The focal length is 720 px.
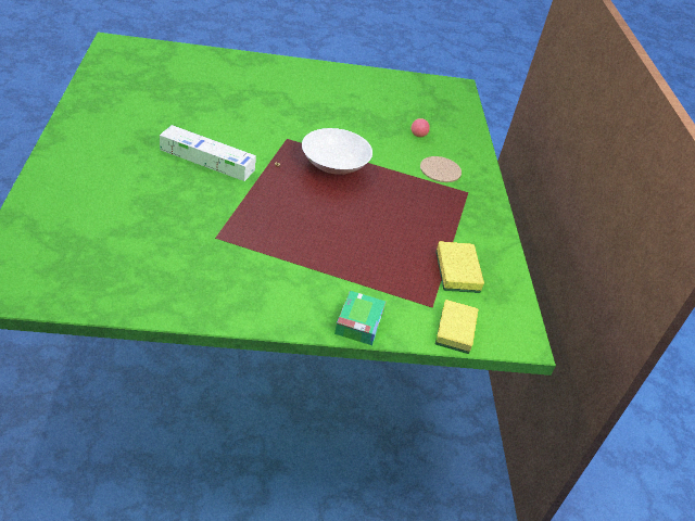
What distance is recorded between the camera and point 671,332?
1.147 meters

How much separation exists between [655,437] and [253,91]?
1.381 metres

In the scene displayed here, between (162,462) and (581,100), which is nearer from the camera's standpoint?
(581,100)

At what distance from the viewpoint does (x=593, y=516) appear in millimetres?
1730

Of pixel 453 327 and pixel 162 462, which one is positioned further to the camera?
pixel 162 462

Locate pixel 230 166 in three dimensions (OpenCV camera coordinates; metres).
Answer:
(-0.235, -0.189, 1.452)

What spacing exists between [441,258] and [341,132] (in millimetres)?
412

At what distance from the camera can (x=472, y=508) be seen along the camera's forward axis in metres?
1.699

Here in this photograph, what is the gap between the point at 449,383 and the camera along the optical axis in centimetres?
196.5

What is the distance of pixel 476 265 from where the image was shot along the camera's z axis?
1.332 m

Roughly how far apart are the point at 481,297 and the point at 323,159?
1.566 feet

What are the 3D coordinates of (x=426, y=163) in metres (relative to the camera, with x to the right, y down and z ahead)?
(0.174, -0.215, 1.597)

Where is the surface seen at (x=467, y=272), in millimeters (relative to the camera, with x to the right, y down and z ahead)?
(218, 23, 1313)

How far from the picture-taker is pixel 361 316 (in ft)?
3.916

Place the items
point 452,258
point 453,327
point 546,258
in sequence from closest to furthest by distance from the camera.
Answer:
point 453,327, point 452,258, point 546,258

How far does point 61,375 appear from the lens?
180.9 cm

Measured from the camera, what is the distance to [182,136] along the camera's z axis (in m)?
1.483

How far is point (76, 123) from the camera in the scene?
1.528 metres

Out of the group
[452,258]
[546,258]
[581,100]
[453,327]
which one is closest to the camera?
[453,327]

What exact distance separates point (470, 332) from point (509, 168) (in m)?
0.914

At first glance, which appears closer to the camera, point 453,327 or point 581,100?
point 453,327

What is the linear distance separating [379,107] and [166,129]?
0.530m

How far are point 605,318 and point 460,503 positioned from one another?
62.1 cm
